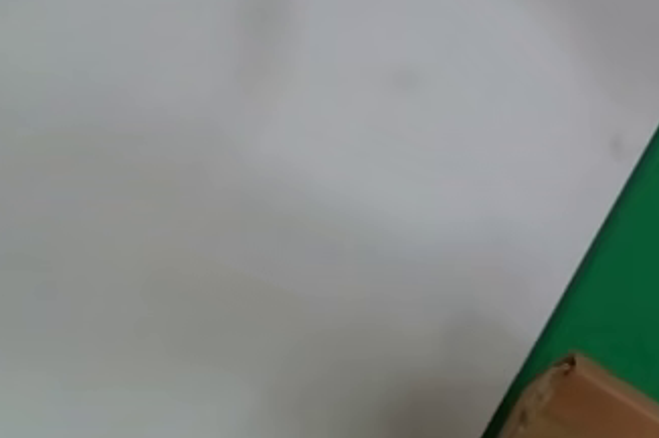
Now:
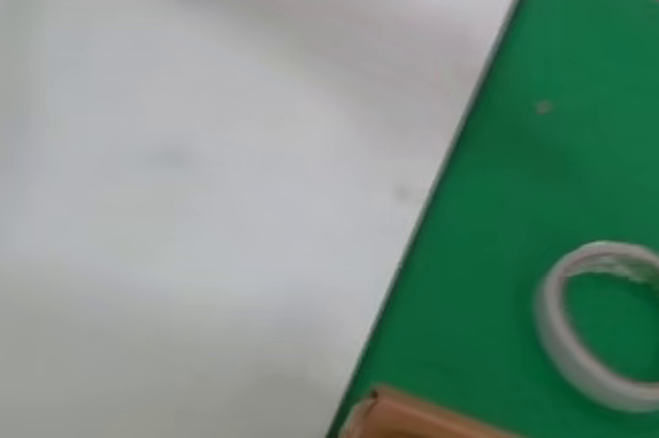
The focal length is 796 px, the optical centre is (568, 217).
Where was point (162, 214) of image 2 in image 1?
[391, 135]
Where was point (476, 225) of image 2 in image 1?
out of view
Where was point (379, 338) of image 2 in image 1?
[573, 293]
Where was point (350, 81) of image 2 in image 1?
[582, 21]
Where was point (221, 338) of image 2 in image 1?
[428, 268]
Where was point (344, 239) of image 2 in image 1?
[554, 186]
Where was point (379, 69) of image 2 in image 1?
[611, 11]
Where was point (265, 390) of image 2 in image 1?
[462, 327]
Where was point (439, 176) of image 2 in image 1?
[655, 134]
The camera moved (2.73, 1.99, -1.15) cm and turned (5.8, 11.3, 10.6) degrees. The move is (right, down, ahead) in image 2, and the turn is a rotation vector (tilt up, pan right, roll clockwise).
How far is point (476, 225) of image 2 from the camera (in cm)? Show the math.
Match in image 1: out of view, so can't triangulate
Depth by eye ~ 40.2 cm
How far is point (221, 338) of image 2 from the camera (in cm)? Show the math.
Match in image 1: (428, 268)
Lens distortion: small
Corrected for the turn = (428, 268) rotated by (-5.8, -11.3, -10.6) degrees = (276, 397)
Shift in y = 397 - 338 = 59 px
Pixels from centre = 397 - 217 = 180 px
Depth = (focal length * move down - pixels from centre * move ahead) / shift = (796 * 1.99 - 180 * (-1.15)) / 59 = (1584.04 - (-207)) / 59 = 1791.04 / 59 = 30.4 cm
